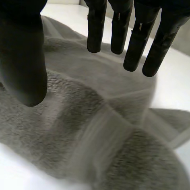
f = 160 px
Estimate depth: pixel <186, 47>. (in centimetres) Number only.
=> 59.8
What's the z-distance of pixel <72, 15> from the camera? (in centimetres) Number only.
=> 70.0
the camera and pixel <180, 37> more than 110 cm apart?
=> nope
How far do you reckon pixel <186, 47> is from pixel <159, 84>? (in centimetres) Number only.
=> 32.2
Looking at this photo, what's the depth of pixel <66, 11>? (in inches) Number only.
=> 28.9
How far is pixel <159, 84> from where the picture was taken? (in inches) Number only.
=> 15.4
